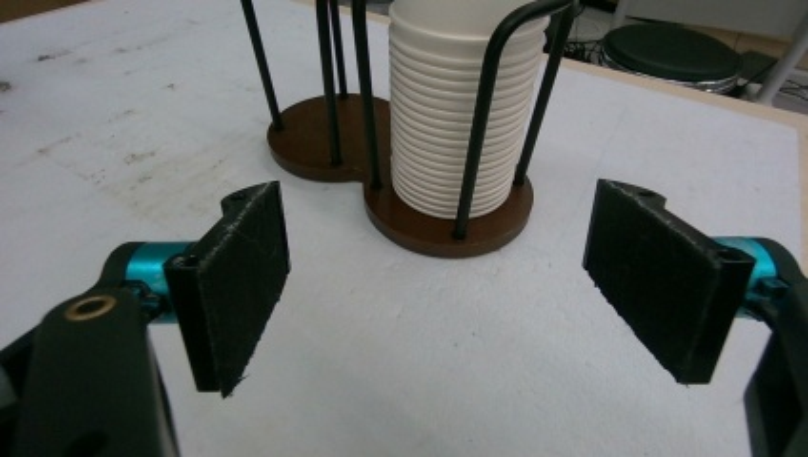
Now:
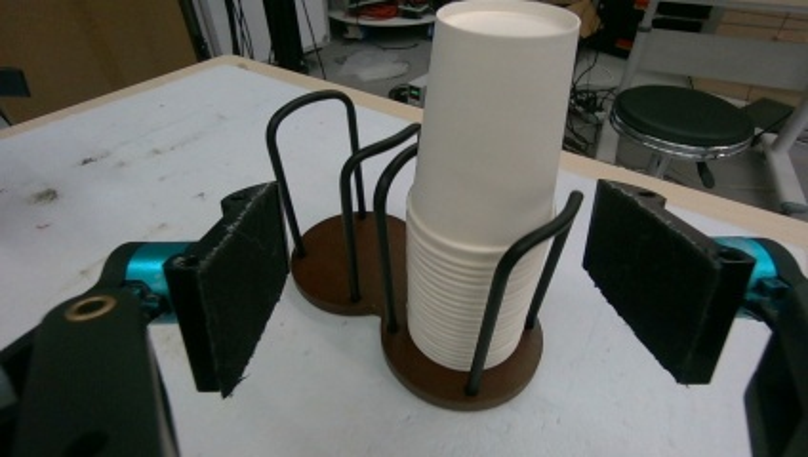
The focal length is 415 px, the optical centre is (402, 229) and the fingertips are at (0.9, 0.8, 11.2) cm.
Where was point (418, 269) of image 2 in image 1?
[400, 89]
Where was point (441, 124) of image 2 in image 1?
out of view
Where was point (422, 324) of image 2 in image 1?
[404, 164]
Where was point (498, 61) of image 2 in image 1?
out of view
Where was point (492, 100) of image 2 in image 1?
out of view
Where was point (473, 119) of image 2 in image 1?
out of view
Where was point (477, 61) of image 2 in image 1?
out of view
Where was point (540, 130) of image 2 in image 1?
out of view
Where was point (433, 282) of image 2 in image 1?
[415, 99]
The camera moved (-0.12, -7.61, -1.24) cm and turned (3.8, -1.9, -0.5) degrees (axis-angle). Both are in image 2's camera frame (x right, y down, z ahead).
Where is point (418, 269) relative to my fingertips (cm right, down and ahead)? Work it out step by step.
Match in image 1: (400, 89)
Lens distortion: small
Without the rotation = (400, 89) rotated by (-3.8, 1.9, 0.5) degrees = (415, 119)
Disparity in y = 119 - 269 = -150 px
Pixels from centre = 119 - 229 = -110 px
Depth = (focal length * move down - pixels from centre * move ahead) / disparity = (415 * (-7.61) - (-110) * (-1.24)) / (-150) = (-3158.15 - 136.4) / (-150) = -3294.55 / (-150) = 22.0 cm
Right of the camera = (x - centre x) * depth / focal length = (418 - 402) * 22.0 / 415 = 0.8 cm
Down from the camera = (y - centre y) * depth / focal length = (269 - 229) * 22.0 / 415 = 2.1 cm
Offset = (right, down, depth) - fingertips = (0.8, 2.1, 22.0) - (0.9, 0.8, 11.2) = (-0.1, 1.3, 10.8) cm
If I closed now, would that point be between the fingertips? no
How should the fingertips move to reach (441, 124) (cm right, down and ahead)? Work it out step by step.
Match in image 1: out of view, so can't triangulate
Depth by eye: about 16.9 cm
Right of the camera = (x - centre x) * depth / focal length = (441 - 402) * 16.9 / 415 = 1.6 cm
Down from the camera = (y - centre y) * depth / focal length = (124 - 229) * 16.9 / 415 = -4.3 cm
Offset = (right, down, depth) - fingertips = (1.6, -4.3, 16.9) - (0.9, 0.8, 11.2) = (0.7, -5.1, 5.7) cm
If I closed now, would that point be between the fingertips? no
